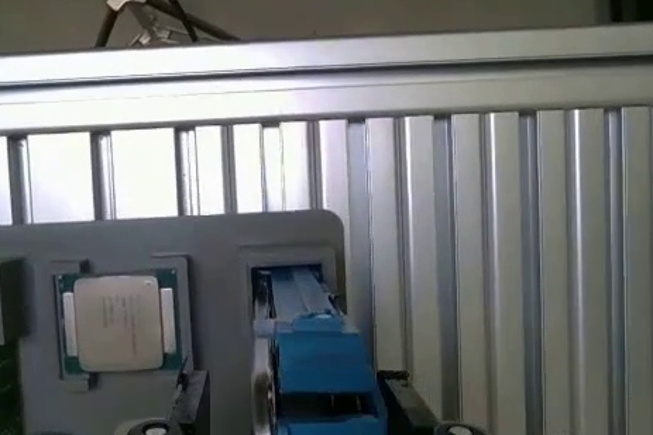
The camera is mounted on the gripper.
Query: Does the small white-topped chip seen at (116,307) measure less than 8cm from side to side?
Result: Yes.
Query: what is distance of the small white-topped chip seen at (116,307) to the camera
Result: 240mm.
